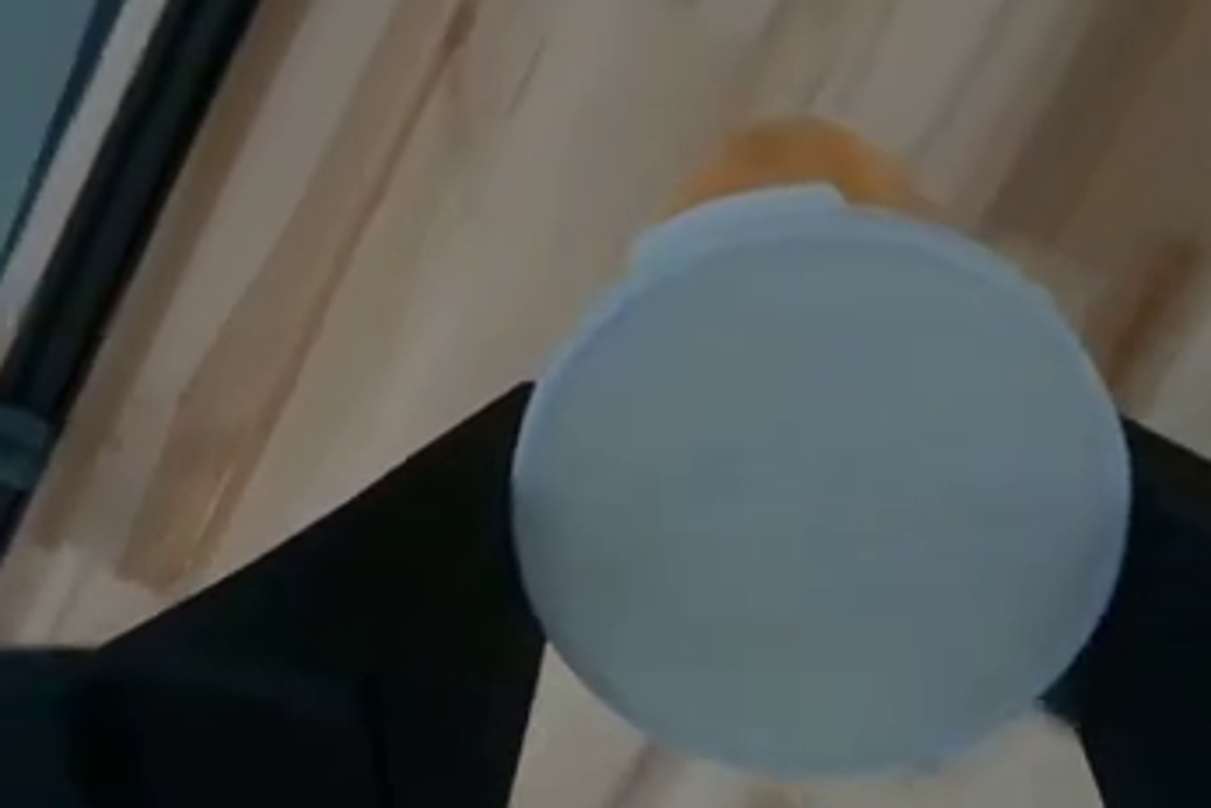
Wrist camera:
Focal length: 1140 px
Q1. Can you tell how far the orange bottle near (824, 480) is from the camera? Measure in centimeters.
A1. I'd estimate 8.3 cm.

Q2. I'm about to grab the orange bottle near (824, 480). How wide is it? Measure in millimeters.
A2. About 44 mm.

